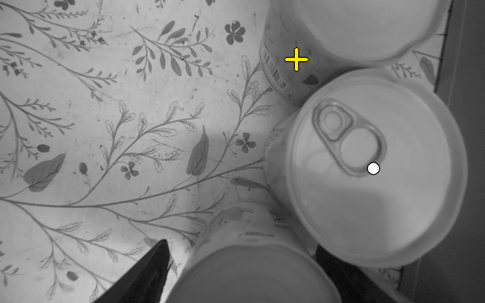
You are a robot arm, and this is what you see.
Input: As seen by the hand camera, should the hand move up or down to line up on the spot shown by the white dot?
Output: Move the hand up.
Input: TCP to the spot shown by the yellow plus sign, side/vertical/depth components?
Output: The move is 29 millimetres to the right, 88 millimetres up and 37 millimetres forward.
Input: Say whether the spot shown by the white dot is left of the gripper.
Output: nope
